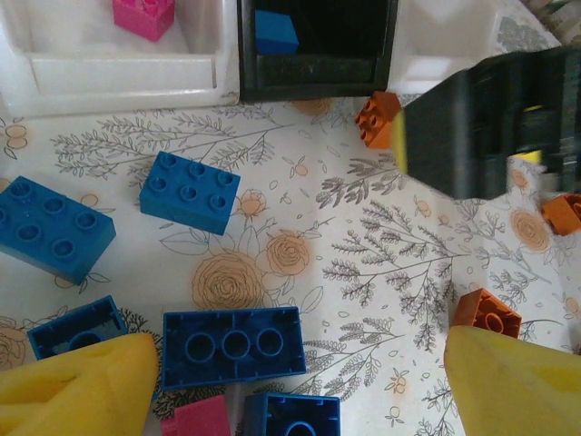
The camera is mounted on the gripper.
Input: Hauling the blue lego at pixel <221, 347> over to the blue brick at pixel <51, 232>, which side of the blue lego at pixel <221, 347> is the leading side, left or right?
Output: left
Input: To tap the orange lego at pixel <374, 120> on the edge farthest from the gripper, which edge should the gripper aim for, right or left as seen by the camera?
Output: right
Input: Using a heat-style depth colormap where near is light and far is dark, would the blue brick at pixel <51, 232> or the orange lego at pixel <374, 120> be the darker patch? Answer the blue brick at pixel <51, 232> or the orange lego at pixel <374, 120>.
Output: the orange lego
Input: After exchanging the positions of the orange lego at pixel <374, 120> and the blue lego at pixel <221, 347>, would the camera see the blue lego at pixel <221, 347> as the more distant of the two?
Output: yes
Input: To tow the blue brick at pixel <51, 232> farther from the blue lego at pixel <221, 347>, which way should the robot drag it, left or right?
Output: left
